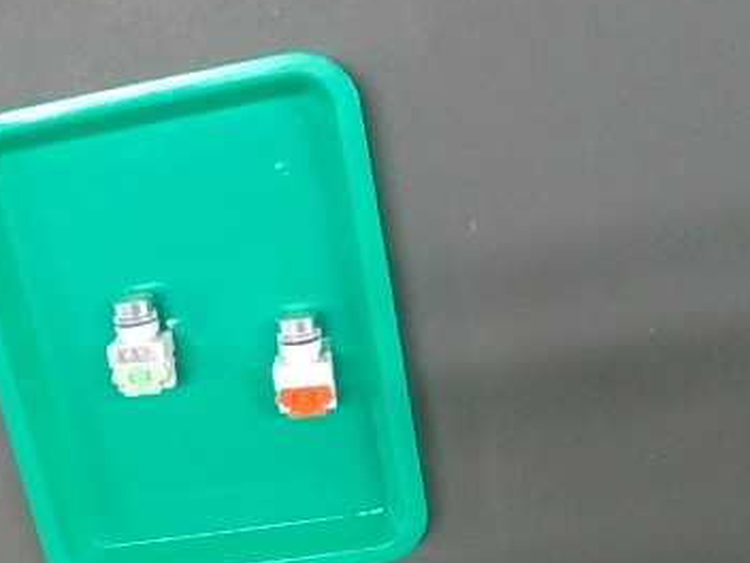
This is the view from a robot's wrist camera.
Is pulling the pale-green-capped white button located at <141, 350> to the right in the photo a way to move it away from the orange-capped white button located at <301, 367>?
No.
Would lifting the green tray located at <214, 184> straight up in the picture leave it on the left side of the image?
Yes.
